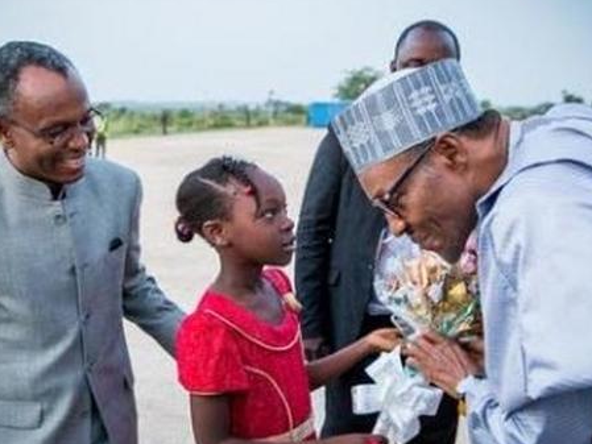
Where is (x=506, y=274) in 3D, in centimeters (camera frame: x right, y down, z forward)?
(43, 11, 176)

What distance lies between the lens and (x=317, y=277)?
3.91 metres

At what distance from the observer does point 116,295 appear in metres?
2.67

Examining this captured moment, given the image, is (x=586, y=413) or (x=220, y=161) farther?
(x=220, y=161)

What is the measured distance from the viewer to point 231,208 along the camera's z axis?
8.68 ft

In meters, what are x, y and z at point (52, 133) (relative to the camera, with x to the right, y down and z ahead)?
(-0.68, -0.25, 2.39)

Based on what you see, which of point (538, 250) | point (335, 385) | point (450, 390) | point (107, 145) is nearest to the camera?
point (538, 250)

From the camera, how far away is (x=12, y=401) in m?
2.47

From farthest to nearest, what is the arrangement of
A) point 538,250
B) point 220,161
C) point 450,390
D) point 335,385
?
1. point 335,385
2. point 220,161
3. point 450,390
4. point 538,250

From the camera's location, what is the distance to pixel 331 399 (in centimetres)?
389

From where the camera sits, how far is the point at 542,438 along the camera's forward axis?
174cm

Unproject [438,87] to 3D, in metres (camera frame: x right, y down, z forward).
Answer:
(0.36, -0.34, 2.24)

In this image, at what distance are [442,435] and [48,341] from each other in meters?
2.10

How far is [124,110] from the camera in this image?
52134mm

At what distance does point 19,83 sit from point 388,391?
136cm

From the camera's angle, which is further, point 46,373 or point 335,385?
point 335,385

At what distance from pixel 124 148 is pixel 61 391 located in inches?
1035

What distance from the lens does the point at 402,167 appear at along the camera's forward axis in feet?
7.10

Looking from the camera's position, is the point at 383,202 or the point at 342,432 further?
the point at 342,432

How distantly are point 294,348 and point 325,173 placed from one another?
4.42 ft

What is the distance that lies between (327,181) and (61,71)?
1656mm

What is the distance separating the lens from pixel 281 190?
2778mm

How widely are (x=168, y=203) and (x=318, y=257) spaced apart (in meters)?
10.9
